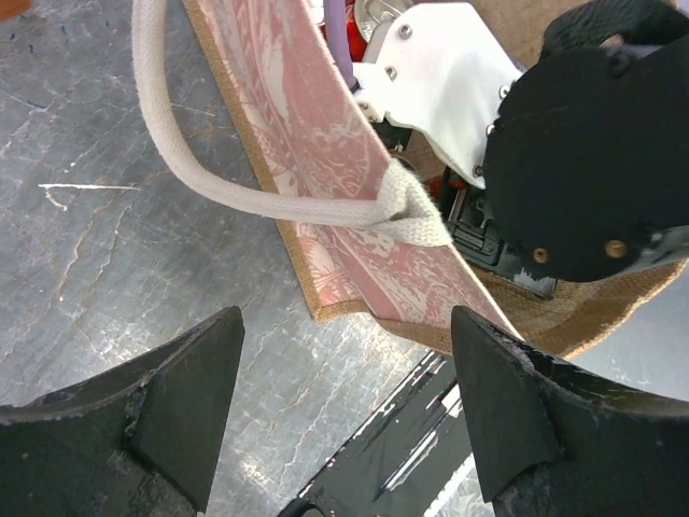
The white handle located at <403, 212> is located 4.1 centimetres from the end effector's fingertips.
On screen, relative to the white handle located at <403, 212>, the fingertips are lower.
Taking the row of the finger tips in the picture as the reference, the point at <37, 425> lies below it.
